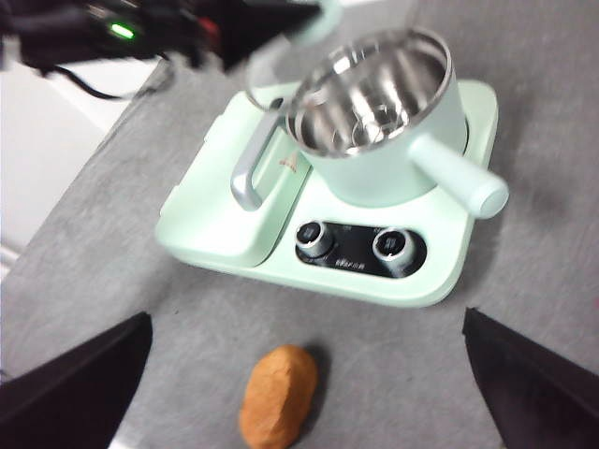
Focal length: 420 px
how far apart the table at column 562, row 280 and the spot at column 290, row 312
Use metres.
approx. 0.258 metres
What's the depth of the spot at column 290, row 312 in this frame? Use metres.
approx. 0.459 metres
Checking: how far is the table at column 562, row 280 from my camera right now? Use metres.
approx. 0.351 metres
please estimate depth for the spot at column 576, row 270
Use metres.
approx. 0.350 metres
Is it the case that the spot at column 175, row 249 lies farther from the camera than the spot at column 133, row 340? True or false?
true
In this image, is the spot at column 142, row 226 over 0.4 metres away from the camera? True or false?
true
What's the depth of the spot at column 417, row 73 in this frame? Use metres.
approx. 0.380 metres
